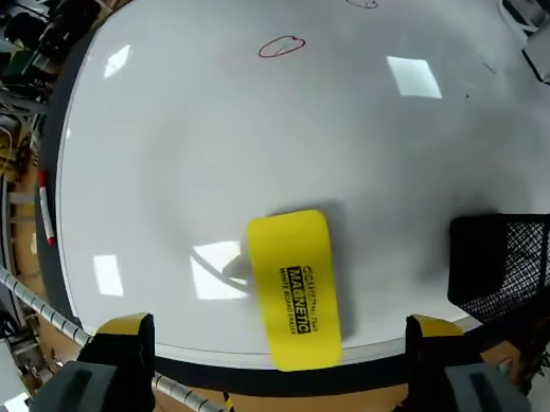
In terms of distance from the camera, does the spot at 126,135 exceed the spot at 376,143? yes
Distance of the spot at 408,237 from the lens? about 141 millimetres
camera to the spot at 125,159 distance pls about 186 millimetres
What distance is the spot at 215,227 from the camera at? about 165 millimetres
